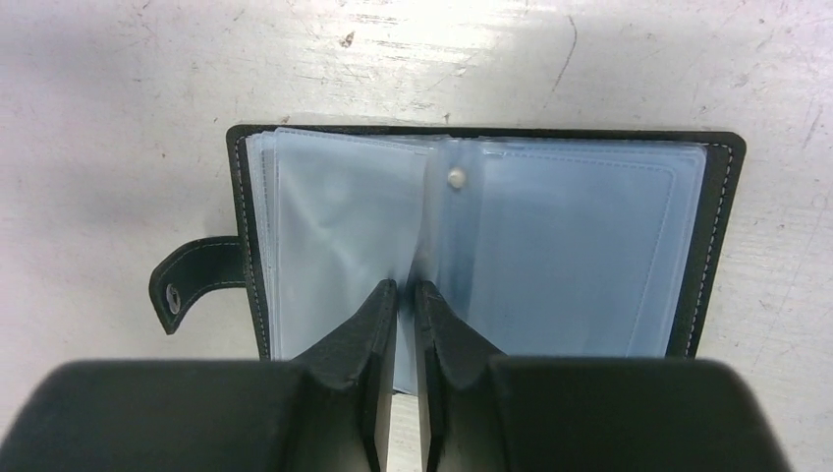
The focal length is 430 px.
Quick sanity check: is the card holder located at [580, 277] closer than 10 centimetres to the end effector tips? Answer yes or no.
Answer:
yes
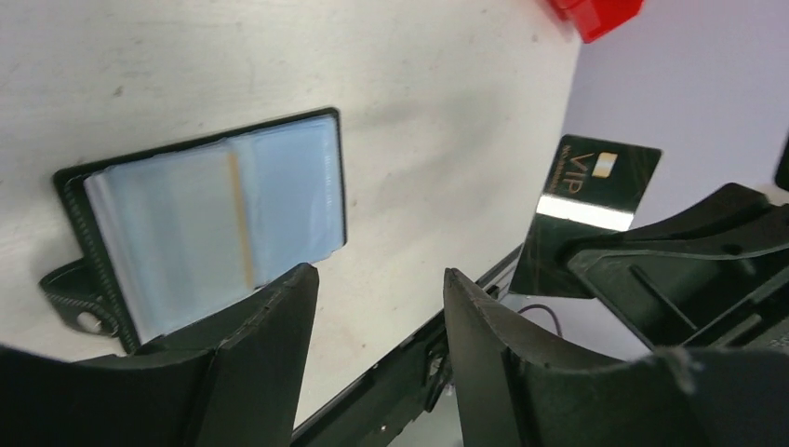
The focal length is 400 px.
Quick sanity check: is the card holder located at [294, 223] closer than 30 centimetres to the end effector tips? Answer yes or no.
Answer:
yes
